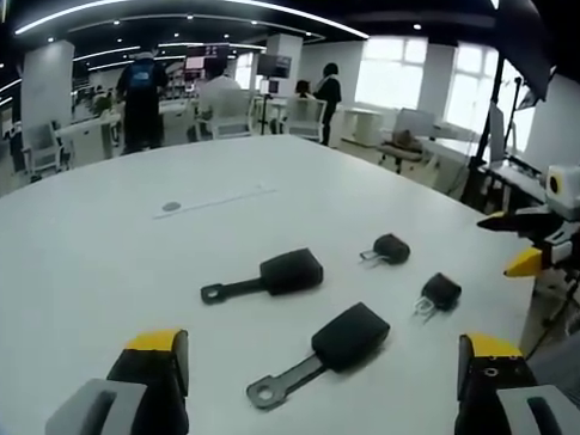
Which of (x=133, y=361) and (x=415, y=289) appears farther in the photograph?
(x=415, y=289)

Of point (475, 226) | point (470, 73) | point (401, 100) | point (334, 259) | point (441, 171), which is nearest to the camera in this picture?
point (334, 259)

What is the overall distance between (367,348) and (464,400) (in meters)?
0.17

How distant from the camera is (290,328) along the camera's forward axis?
0.845 feet

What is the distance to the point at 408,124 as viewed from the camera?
251.3 cm

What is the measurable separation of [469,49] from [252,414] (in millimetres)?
5244

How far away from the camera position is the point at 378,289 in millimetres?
314

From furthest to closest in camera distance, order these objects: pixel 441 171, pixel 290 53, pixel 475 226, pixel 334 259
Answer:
pixel 290 53 > pixel 441 171 > pixel 475 226 > pixel 334 259

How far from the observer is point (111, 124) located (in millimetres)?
2092

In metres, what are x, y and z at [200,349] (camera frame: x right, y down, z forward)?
(-0.095, 0.133, 0.222)

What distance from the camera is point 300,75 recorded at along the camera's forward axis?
20.037ft

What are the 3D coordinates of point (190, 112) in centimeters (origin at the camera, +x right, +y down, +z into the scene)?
(-105.0, -106.3, 231.7)

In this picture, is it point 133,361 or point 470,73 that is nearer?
point 133,361

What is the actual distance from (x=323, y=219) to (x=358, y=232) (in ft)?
0.23

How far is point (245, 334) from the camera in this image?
0.25 metres

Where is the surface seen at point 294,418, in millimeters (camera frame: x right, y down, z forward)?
(-2, 172, 166)

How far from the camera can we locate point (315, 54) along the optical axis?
18.451ft

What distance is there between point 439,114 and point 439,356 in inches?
189.42

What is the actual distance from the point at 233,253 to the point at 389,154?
2446 mm

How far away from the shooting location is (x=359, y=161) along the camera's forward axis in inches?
33.57

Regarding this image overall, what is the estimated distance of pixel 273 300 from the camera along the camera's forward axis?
29.1cm

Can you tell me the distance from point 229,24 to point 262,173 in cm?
577.5

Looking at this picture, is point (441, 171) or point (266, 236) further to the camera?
point (441, 171)
